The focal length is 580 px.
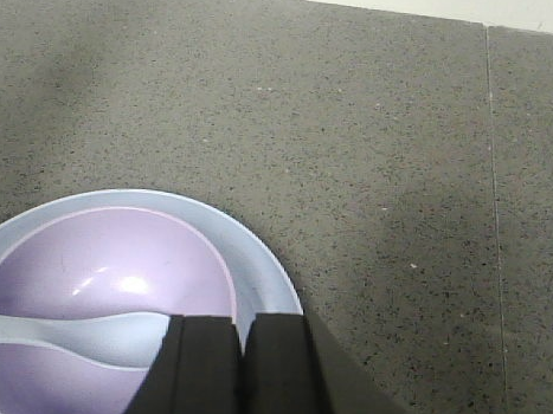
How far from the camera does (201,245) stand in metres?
0.324

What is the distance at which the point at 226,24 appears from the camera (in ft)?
1.836

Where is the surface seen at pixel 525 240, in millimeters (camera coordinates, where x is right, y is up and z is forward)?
(169, -23, 415)

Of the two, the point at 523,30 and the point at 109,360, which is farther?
the point at 523,30

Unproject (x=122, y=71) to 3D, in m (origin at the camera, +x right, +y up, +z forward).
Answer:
(-0.134, 0.119, 0.507)

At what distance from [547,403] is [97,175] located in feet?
1.066

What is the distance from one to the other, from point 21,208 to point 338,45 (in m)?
0.313

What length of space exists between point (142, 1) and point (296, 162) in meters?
0.260

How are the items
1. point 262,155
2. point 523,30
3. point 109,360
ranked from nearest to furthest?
point 109,360, point 262,155, point 523,30

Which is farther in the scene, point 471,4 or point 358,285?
point 471,4

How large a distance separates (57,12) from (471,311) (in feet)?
1.500

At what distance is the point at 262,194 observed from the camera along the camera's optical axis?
426 mm

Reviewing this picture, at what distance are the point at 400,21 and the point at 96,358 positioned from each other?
1.401 ft

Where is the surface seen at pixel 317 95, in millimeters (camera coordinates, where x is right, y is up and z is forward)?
(35, 95, 501)

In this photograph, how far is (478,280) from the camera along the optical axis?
0.392 meters

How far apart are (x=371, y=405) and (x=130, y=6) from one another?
0.560 m

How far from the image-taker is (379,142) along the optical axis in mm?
468

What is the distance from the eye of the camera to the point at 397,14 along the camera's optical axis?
0.582 meters

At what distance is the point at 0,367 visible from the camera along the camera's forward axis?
285 mm

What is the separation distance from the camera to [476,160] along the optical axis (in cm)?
46.1

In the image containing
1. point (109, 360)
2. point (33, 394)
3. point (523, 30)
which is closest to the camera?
point (33, 394)

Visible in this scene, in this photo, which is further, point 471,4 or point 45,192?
point 471,4

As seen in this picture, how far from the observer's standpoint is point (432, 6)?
57.4 cm
